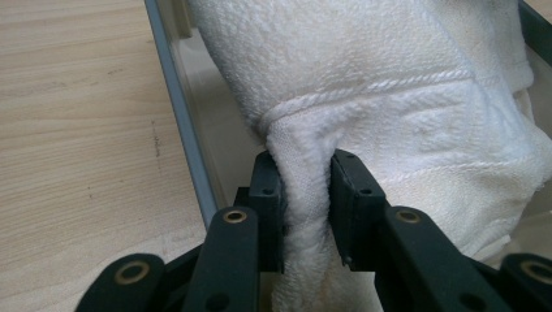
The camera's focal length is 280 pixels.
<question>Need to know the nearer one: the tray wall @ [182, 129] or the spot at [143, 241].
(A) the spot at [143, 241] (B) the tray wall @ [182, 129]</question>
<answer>(B) the tray wall @ [182, 129]</answer>
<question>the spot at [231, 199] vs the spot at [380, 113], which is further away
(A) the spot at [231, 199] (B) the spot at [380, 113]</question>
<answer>(A) the spot at [231, 199]</answer>
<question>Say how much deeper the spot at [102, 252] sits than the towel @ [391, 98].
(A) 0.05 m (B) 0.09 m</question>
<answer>(A) 0.05 m</answer>
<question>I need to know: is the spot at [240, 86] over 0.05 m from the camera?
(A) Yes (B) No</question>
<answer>(A) Yes</answer>
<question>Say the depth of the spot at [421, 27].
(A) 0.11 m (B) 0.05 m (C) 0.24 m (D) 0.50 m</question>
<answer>(A) 0.11 m</answer>
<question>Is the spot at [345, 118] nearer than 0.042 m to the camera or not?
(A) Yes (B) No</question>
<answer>(B) No</answer>
